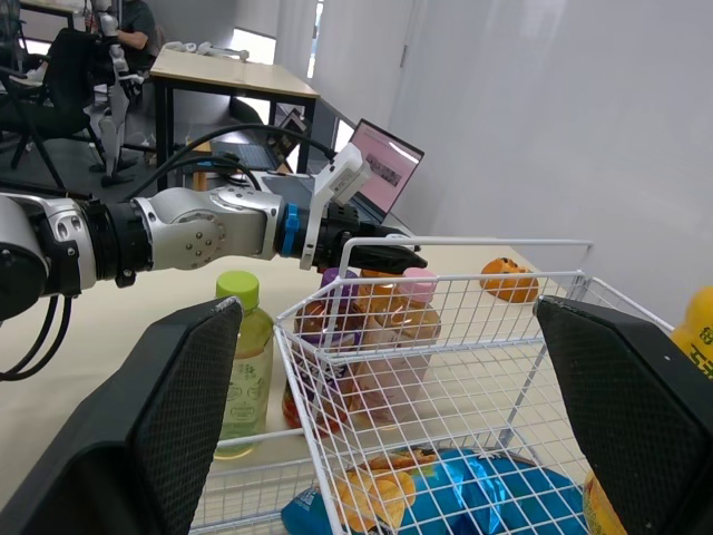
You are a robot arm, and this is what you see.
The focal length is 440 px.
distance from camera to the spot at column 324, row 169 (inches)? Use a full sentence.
Relative to the camera, the spot at column 324, row 169 sits at a depth of 15.9 in.
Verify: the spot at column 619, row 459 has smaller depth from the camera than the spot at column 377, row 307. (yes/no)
yes
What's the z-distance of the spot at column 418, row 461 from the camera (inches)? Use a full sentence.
The spot at column 418, row 461 sits 11.1 in from the camera.
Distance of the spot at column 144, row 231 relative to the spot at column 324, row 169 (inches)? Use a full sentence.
A straight line from the spot at column 324, row 169 to the spot at column 144, row 231 would be 6.5 in long.
